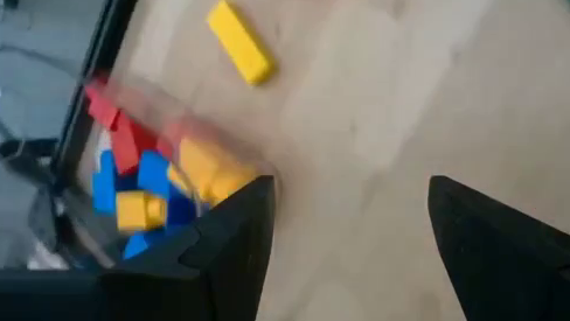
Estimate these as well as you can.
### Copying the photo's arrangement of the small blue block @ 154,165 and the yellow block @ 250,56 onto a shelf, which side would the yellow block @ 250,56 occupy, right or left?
Right.

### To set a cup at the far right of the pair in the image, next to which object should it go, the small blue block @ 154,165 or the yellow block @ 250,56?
The yellow block.

